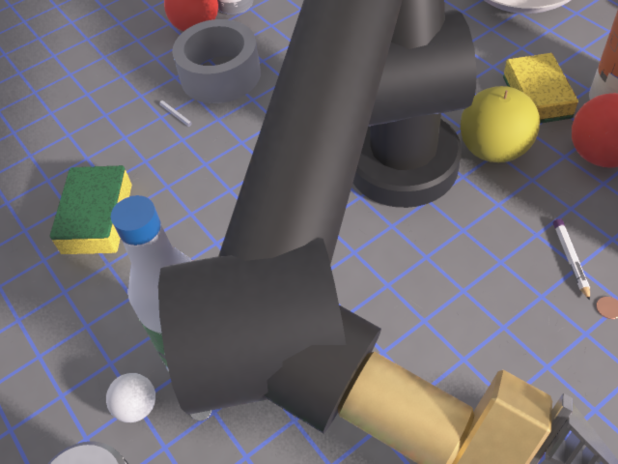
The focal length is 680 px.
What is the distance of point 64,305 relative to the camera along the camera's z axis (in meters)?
0.69

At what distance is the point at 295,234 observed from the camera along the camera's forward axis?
0.42 m

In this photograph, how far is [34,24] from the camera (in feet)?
3.21

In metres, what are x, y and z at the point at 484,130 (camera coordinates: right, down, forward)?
(0.183, -0.105, 0.713)

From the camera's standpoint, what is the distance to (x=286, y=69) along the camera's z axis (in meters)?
0.47

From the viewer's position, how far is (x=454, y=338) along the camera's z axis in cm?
64.0

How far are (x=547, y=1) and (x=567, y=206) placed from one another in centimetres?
34.7

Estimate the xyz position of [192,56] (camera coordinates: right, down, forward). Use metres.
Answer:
(-0.151, -0.227, 0.879)

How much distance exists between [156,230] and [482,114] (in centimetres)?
39.8

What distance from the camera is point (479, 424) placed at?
1.220 feet

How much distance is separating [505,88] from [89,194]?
460 millimetres

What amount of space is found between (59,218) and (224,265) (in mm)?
376

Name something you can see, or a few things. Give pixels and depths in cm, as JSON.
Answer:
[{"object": "sponge", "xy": [90, 210], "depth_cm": 72.0}, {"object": "ball", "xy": [130, 397], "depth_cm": 58.4}]

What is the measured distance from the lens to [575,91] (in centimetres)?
82.0

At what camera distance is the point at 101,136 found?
0.83 m
